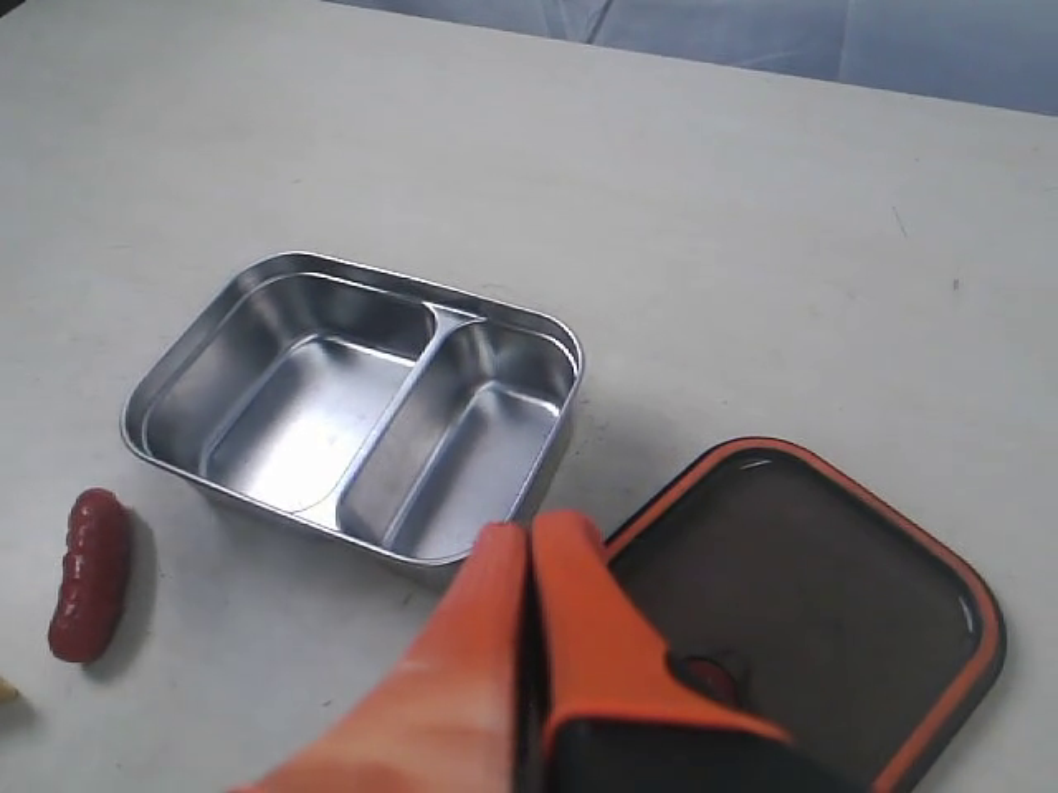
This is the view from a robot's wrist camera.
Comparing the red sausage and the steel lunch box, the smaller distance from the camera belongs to the red sausage.
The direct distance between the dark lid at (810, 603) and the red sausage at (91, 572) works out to 34.2 centimeters.
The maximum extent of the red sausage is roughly 8.8 centimeters.
